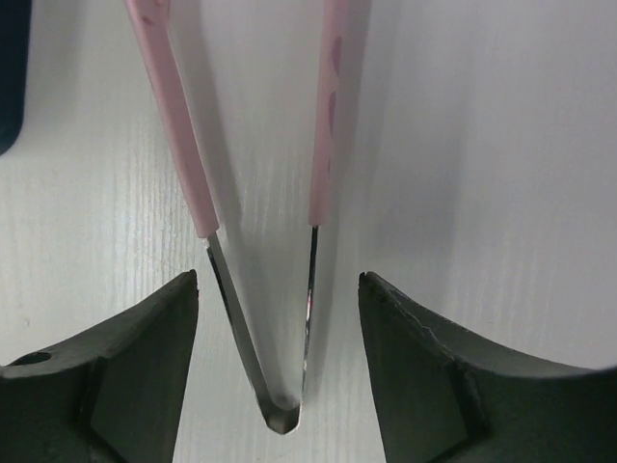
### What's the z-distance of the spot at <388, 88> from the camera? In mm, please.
The spot at <388, 88> sits about 150 millimetres away.

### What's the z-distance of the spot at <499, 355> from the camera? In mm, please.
The spot at <499, 355> sits about 78 millimetres away.

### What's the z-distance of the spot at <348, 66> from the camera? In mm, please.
The spot at <348, 66> sits about 149 millimetres away.

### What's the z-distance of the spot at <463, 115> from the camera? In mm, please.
The spot at <463, 115> sits about 151 millimetres away.

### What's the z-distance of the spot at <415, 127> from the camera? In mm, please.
The spot at <415, 127> sits about 152 millimetres away.

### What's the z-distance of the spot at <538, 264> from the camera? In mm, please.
The spot at <538, 264> sits about 159 millimetres away.

